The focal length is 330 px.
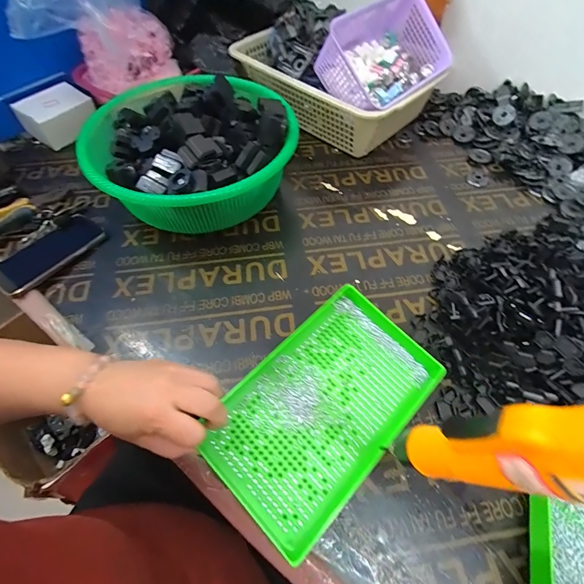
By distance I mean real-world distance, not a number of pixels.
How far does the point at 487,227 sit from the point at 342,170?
28.1 cm

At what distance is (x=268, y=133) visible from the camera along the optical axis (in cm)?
50.4

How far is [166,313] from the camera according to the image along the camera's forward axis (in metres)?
0.473

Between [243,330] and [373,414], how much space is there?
0.661 ft

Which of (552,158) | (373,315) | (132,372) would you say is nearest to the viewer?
(132,372)

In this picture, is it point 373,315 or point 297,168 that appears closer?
point 373,315

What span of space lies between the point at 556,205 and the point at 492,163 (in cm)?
13.9

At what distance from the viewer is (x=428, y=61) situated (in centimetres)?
65.5

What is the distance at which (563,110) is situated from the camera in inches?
26.03

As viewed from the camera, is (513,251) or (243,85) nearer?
(513,251)

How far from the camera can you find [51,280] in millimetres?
493

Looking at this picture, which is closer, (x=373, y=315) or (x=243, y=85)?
(x=373, y=315)

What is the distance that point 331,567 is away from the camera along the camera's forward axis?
32.0 cm

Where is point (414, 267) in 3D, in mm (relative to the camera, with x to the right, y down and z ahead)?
(191, -38, 519)

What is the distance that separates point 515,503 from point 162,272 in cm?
52.9

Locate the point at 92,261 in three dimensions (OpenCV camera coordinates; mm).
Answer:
(-313, -48, 518)

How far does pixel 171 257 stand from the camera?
527 millimetres

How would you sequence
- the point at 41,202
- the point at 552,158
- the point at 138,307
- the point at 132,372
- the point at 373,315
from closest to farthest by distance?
the point at 132,372
the point at 373,315
the point at 138,307
the point at 41,202
the point at 552,158

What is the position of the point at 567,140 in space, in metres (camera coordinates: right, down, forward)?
(0.522, -0.287, 0.627)

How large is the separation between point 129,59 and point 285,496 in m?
0.777

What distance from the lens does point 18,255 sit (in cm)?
51.0

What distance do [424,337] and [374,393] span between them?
12.5 cm

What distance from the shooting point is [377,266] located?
523 mm
